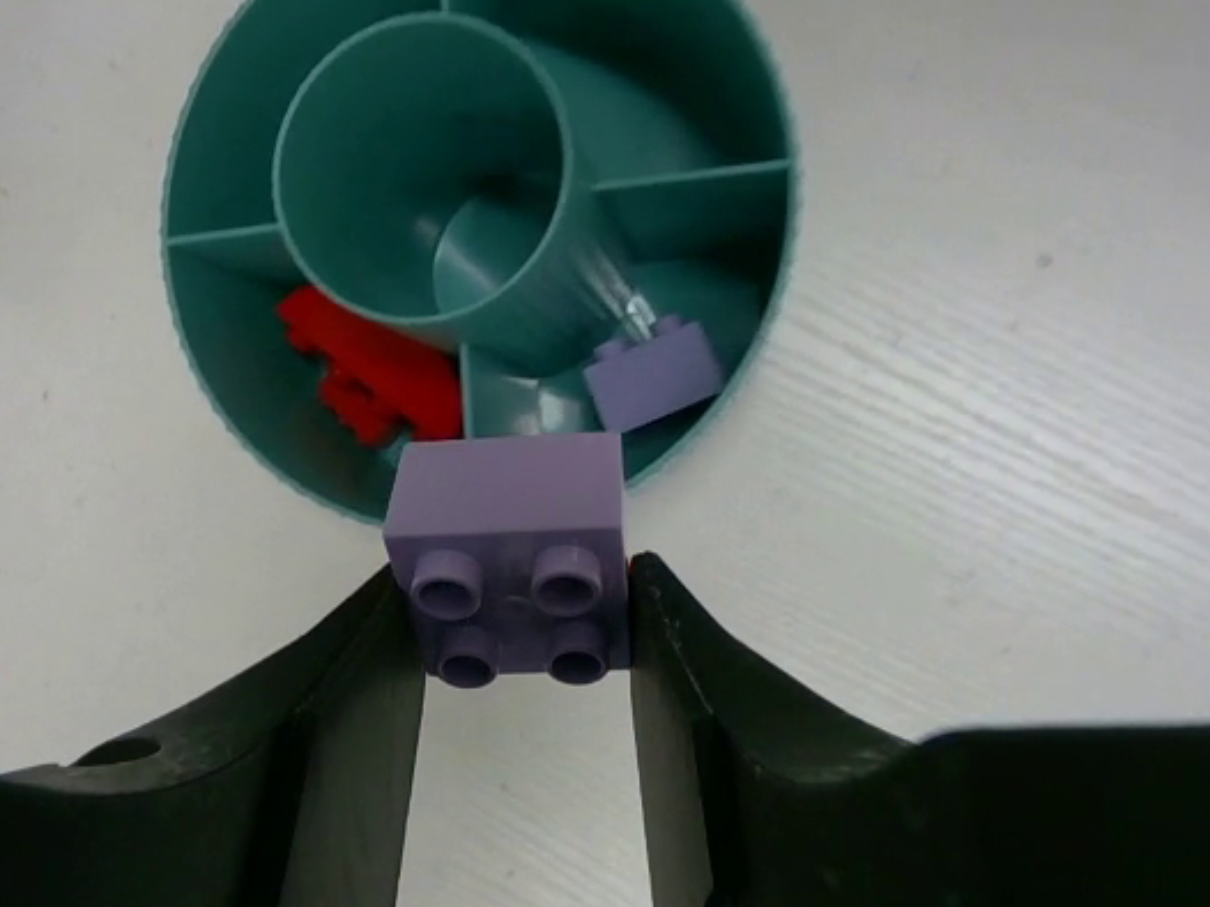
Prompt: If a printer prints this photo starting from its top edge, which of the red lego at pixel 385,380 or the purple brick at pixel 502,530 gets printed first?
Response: the red lego

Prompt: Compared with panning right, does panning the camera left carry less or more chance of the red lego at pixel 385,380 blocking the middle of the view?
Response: more

